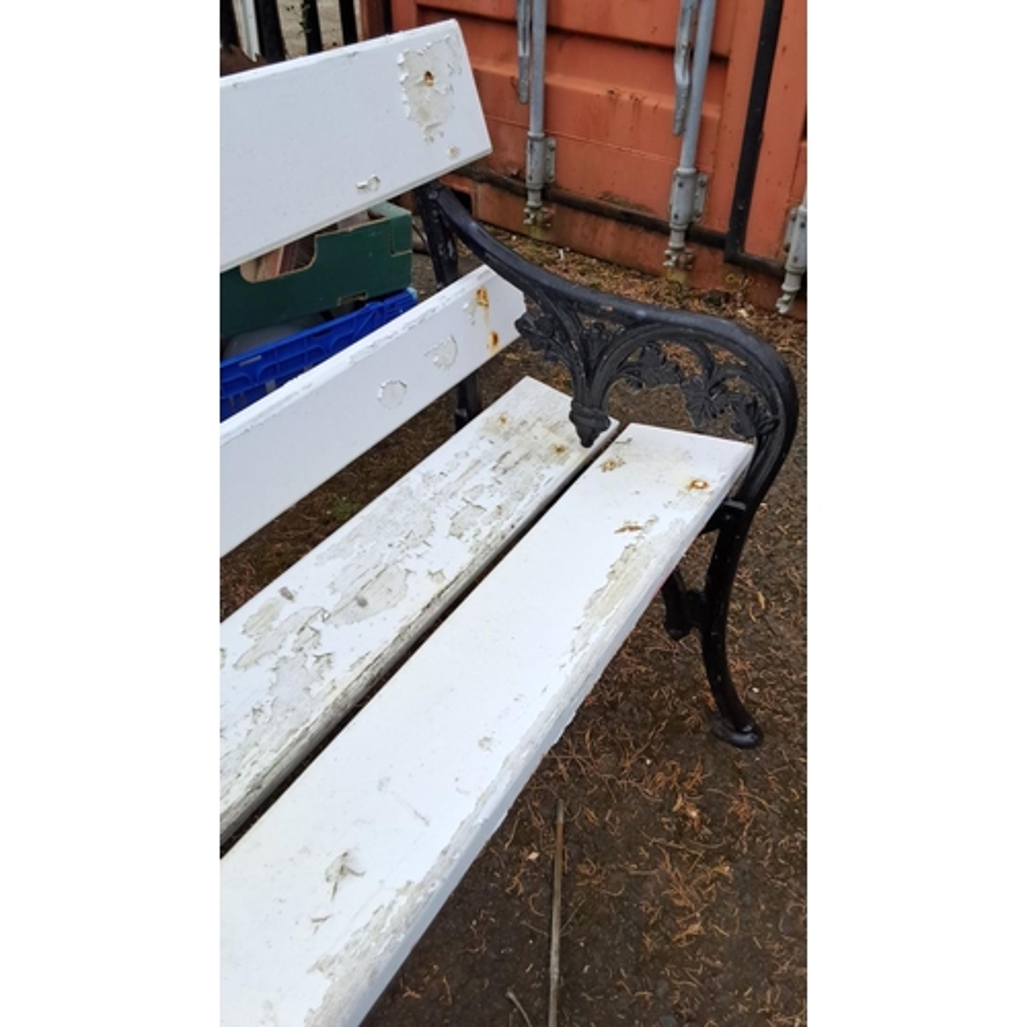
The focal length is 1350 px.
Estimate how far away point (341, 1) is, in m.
3.012
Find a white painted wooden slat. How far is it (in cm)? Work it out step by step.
Position in the image: (383, 588)
Edges: (222, 834), (563, 399)
Apparent span = sqrt((563 - 222)^2 + (834 - 399)^2) = 553 px
Physical span ≈ 66.7 cm
Distance from the camera = focal length * physical span / apparent span = 1350 * 66.7 / 553 = 162.8 cm
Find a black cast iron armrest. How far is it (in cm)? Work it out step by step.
Position in the image: (643, 362)
Edges: (442, 185), (758, 740)
Apparent span = sqrt((758 - 442)^2 + (740 - 185)^2) = 639 px
Physical span ≈ 82.1 cm
Distance from the camera = focal length * physical span / apparent span = 1350 * 82.1 / 639 = 173.5 cm
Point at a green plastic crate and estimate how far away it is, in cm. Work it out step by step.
Position in the image: (327, 276)
Edges: (222, 319), (411, 237)
Apparent span = sqrt((411 - 222)^2 + (319 - 237)^2) = 206 px
Physical span ≈ 35.0 cm
Distance from the camera = focal length * physical span / apparent span = 1350 * 35.0 / 206 = 229.4 cm
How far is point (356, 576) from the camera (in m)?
1.642
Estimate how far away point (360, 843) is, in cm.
138.3
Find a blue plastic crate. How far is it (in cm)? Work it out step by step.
Position in the image: (302, 352)
Edges: (222, 393), (415, 292)
Apparent span = sqrt((415 - 222)^2 + (393 - 292)^2) = 218 px
Physical span ≈ 36.3 cm
Distance from the camera = focal length * physical span / apparent span = 1350 * 36.3 / 218 = 224.8 cm
